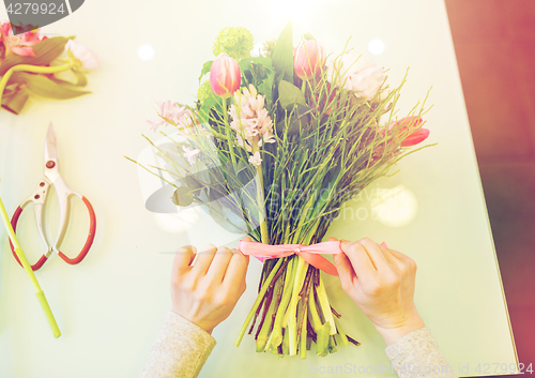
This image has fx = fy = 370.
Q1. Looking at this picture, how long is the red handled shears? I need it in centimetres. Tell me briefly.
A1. 19.0 cm.

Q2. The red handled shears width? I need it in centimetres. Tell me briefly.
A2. 10.4 cm or so.

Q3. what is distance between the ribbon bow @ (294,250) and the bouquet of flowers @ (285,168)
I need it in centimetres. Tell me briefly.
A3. Just about 9.3 cm.

